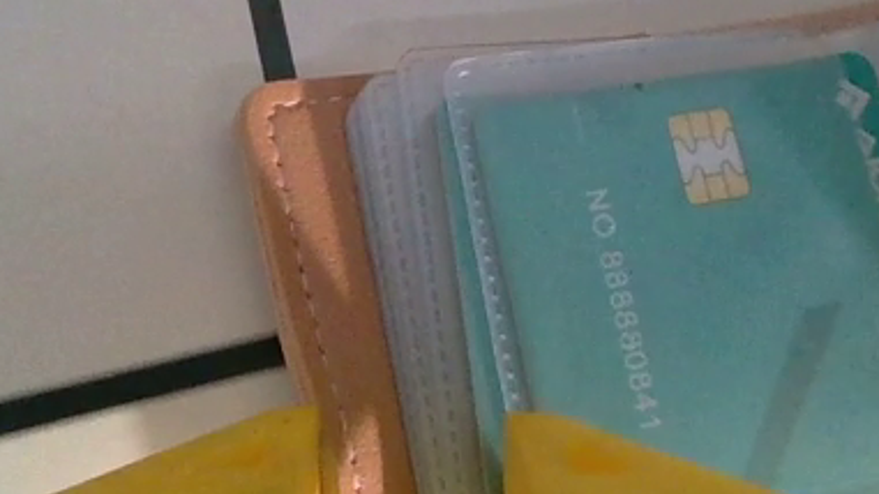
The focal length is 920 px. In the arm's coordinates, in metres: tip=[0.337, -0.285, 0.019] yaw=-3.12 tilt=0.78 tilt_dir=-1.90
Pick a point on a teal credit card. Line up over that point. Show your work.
Teal credit card: pixel (716, 257)
Where the gripper would land: (406, 456)
Gap right in the picture ≈ 0.035 m
Gap up in the picture ≈ 0.021 m
Picture right, in the arm's axes = (cos(yaw), sin(yaw)) = (cos(-3.12), sin(-3.12)) = (-1.000, -0.022)
Picture up, in the arm's axes = (-sin(yaw), cos(yaw)) = (0.022, -1.000)
Move = gap right * picture right + gap up * picture up = 0.035 * (-1.000, -0.022) + 0.021 * (0.022, -1.000) = (-0.035, -0.022) m
New position = tip + move = (0.337, -0.285) + (-0.035, -0.022) = (0.302, -0.307) m
Distance to move = sqrt((-0.035)^2 + (-0.022)^2) = 0.041 m
Lined up before the move (within 0.02 m)? 0.041 >= 0.02, so no
